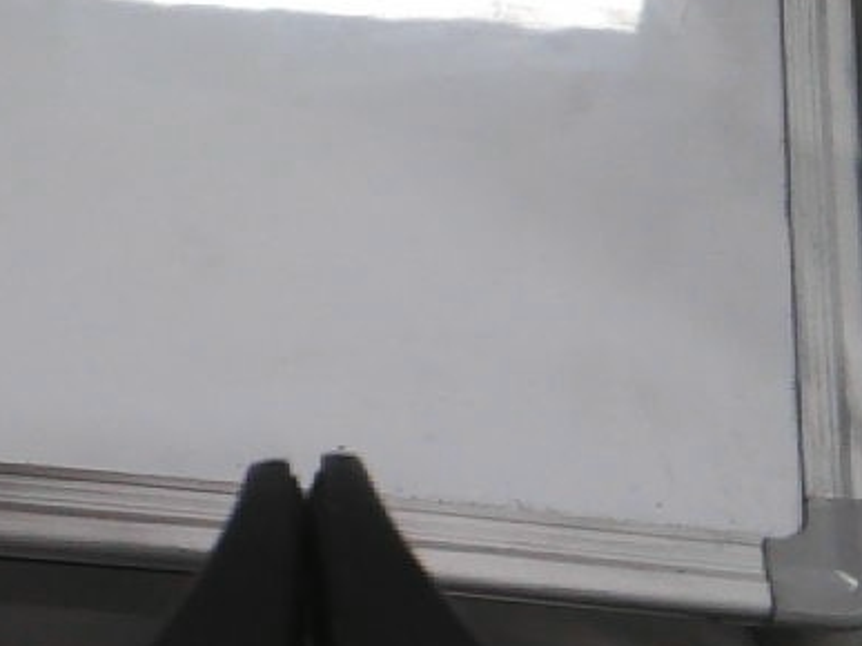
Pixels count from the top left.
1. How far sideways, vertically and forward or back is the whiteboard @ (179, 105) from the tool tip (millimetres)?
Move 32 mm to the left, 2 mm up and 192 mm forward.
